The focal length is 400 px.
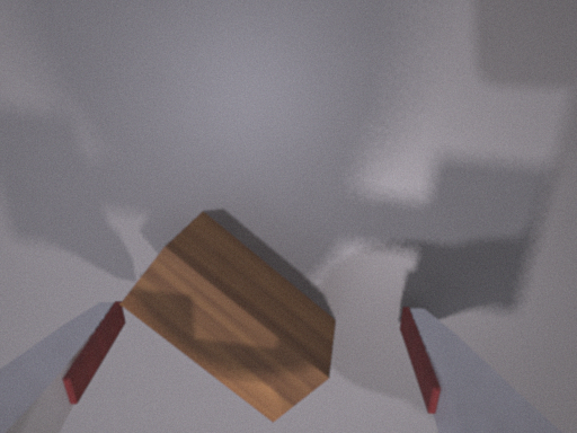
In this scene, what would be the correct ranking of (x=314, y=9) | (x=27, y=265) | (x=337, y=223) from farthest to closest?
(x=27, y=265), (x=337, y=223), (x=314, y=9)

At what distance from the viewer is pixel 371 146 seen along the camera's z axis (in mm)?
118

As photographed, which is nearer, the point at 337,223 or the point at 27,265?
the point at 337,223

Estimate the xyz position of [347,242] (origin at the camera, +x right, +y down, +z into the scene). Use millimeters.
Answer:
(19, 9, 131)

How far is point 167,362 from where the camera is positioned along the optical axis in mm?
164

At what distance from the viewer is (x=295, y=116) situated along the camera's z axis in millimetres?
119

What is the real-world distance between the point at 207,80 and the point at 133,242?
6.5cm

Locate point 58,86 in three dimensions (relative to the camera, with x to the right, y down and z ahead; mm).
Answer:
(-74, -42, 129)

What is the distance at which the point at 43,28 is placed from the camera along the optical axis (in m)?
0.123

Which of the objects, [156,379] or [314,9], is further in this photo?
[156,379]

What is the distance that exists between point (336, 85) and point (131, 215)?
0.083 meters

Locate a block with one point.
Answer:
(236, 317)

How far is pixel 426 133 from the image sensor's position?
11.4 centimetres

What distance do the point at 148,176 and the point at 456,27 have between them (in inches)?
4.02

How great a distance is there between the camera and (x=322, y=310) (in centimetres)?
14.1

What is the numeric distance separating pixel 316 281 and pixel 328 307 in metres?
0.011

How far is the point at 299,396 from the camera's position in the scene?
121 mm

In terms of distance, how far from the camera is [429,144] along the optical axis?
0.378 ft
